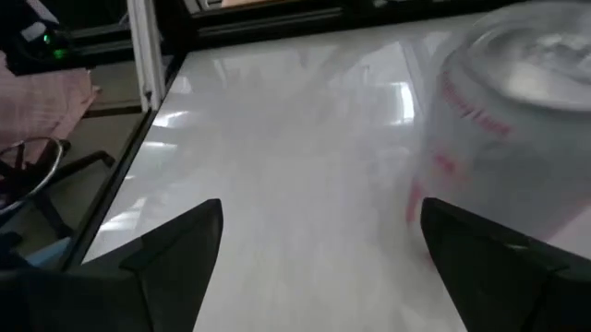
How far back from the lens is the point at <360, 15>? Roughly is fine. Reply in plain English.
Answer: Along the camera's viewing axis, the point at <360, 15> is 35 cm out.
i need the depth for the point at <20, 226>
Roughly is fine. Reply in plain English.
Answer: From the viewpoint of this photo, the point at <20, 226> is 129 cm away.
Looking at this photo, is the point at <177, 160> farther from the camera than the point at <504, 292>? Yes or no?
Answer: Yes
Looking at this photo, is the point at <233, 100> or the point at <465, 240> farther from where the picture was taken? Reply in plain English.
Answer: Measured from the camera, the farther of the point at <233, 100> and the point at <465, 240> is the point at <233, 100>.
